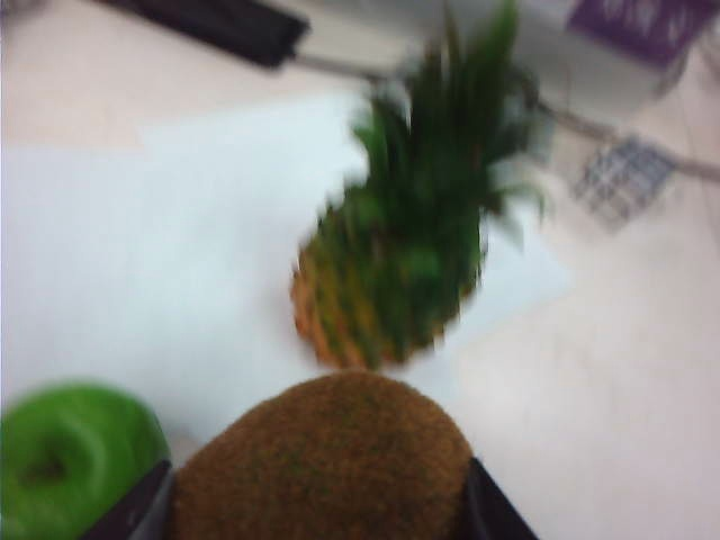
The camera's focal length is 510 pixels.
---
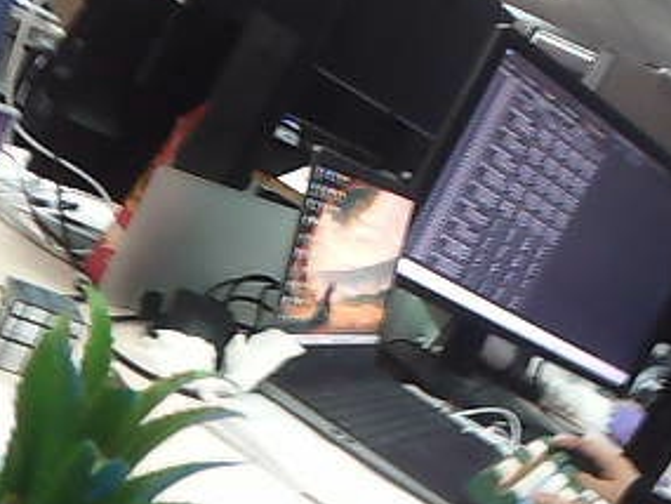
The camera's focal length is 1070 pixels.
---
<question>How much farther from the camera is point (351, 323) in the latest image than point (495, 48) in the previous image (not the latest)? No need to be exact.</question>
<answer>1125 mm</answer>
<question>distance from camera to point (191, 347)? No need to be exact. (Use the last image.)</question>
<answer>1025 mm</answer>
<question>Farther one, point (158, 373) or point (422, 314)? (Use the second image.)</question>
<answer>Point (422, 314)</answer>
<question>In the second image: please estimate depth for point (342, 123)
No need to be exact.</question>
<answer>1537 mm</answer>
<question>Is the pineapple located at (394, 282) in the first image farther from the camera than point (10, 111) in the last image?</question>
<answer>No</answer>
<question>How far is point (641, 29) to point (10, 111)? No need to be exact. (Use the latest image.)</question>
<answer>6794 mm</answer>
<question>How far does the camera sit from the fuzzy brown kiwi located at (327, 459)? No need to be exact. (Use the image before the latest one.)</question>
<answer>88 mm</answer>
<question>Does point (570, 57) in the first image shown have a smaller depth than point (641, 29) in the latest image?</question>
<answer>Yes</answer>
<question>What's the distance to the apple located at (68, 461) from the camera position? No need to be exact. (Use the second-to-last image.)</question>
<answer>194 mm</answer>
